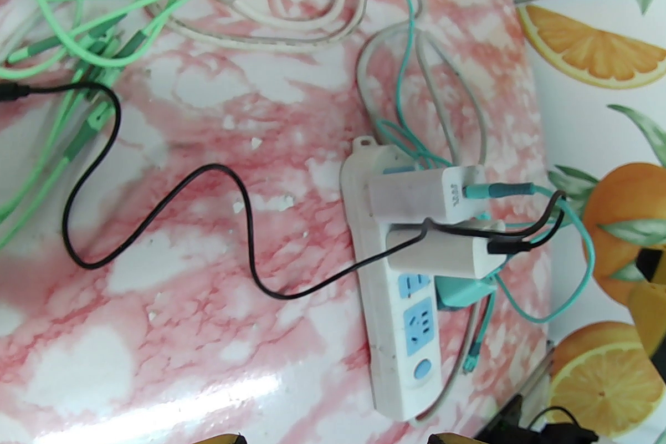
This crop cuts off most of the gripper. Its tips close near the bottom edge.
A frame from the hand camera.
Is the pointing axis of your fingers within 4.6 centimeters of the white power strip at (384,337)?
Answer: no
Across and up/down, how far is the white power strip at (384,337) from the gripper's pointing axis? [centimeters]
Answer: You'd move 4.3 centimeters to the right and 6.7 centimeters down.
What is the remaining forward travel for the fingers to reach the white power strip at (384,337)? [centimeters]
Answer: 13.0 centimeters ahead.
